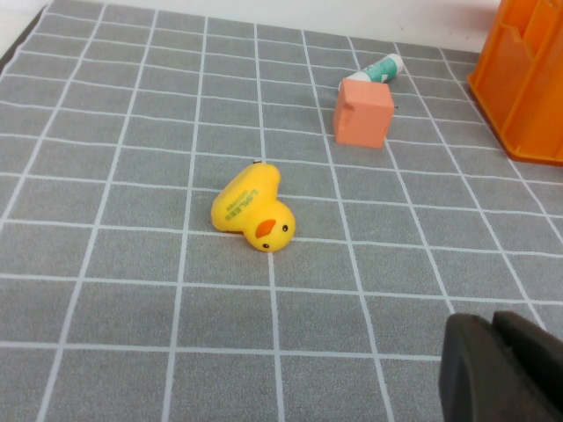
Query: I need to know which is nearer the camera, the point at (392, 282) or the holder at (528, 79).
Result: point at (392, 282)
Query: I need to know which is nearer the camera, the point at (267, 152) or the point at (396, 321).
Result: point at (396, 321)
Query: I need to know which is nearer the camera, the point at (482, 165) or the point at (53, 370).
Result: point at (53, 370)
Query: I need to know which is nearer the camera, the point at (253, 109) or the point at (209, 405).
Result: point at (209, 405)
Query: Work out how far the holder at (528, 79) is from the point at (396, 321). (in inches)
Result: 9.3
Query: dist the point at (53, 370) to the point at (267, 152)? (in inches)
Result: 8.3
